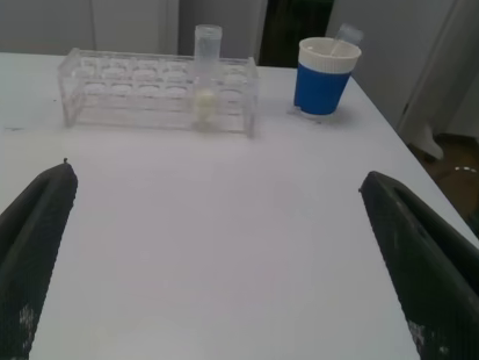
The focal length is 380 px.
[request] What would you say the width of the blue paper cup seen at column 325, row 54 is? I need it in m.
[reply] 0.064 metres.
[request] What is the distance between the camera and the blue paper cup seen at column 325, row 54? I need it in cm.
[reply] 50.3 centimetres.
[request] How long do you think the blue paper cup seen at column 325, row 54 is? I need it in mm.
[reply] 100 millimetres.
